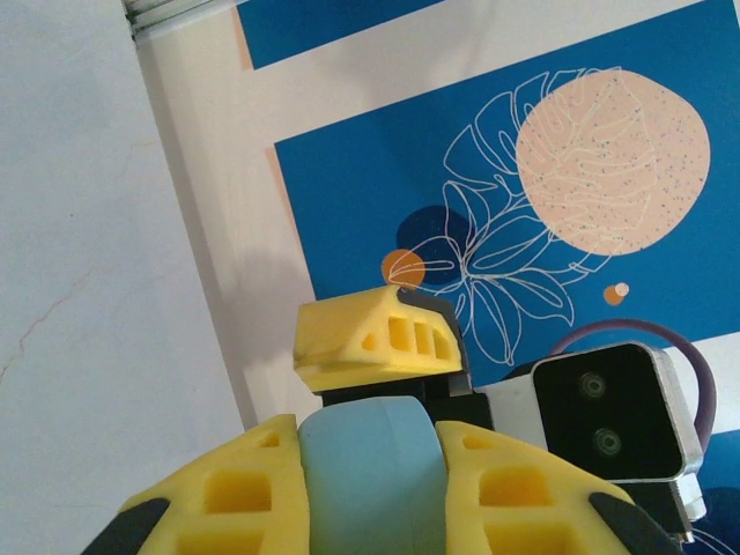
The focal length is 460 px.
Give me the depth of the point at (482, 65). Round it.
61 centimetres, roughly.
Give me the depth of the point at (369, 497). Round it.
7 centimetres, roughly.
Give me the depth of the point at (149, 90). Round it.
69 centimetres, roughly.
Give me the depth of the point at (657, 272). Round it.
59 centimetres, roughly.
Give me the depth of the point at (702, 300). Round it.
59 centimetres, roughly.
